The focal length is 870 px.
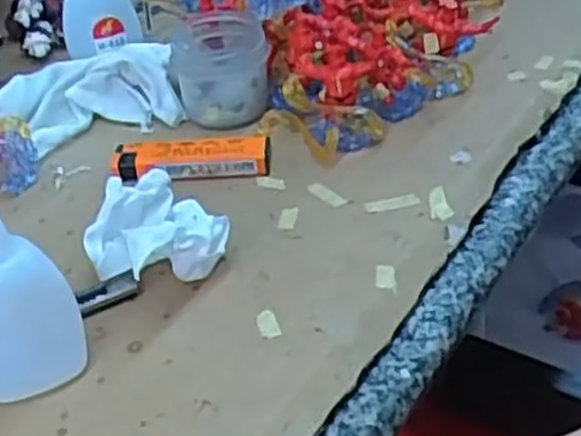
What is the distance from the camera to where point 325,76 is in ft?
1.461

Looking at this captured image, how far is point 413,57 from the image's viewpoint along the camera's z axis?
476mm

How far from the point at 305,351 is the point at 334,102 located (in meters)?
0.150

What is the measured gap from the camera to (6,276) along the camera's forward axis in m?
0.307

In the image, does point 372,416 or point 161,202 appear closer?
point 372,416

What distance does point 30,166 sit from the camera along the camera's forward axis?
45.6 cm

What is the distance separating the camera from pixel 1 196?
441mm

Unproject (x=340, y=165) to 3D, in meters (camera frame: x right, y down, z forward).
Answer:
(0.025, -0.027, 0.441)

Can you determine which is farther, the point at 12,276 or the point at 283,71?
the point at 283,71

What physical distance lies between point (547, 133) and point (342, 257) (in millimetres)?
150

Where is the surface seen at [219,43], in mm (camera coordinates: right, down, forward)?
(-42, -102, 505)

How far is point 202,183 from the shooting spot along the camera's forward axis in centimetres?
44.2

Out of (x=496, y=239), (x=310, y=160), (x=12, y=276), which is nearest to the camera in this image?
(x=12, y=276)

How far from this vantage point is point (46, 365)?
1.101 ft

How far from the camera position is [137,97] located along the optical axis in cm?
49.7

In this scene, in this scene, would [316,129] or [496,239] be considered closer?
[496,239]

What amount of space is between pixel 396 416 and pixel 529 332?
0.353m

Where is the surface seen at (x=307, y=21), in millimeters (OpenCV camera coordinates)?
(10, -108, 476)

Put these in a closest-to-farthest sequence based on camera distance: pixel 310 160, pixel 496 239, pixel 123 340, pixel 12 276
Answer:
1. pixel 12 276
2. pixel 123 340
3. pixel 496 239
4. pixel 310 160

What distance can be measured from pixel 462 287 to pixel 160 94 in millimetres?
215

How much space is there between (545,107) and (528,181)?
0.059m

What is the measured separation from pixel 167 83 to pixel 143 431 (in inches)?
9.34

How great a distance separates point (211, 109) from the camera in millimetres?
478
